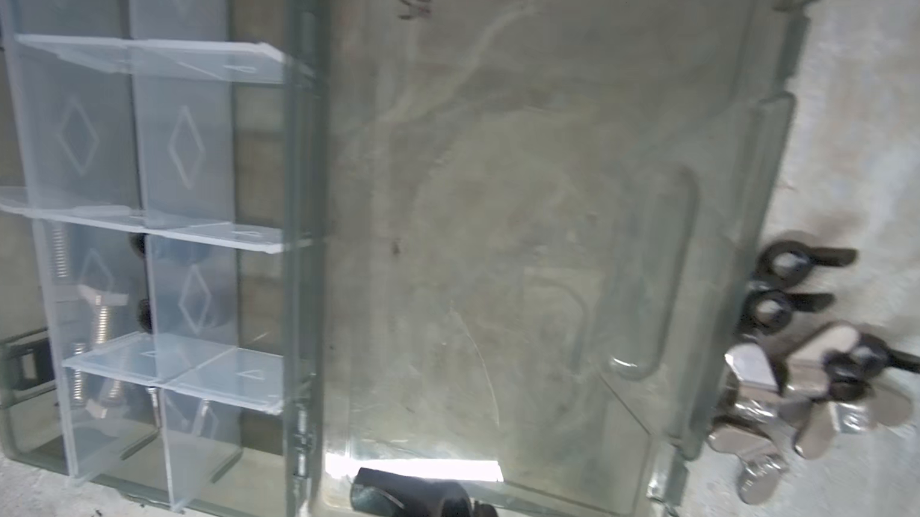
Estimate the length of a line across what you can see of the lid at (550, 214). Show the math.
Physical size ≈ 21.6 cm
Edges: (330, 181), (755, 245)
Size in the image = √((755 - 330)² + (245 - 181)²) = 430 px
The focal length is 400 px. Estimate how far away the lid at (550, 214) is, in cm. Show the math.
Distance = focal length × physical size / size in the image = 400 × 21.6 / 430 = 20.1 cm
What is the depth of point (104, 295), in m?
0.242
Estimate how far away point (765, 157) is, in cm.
18.2
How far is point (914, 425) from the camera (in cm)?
19.4
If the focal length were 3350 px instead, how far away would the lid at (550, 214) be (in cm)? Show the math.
Distance = focal length × physical size / size in the image = 3350 × 21.6 / 430 = 168.3 cm
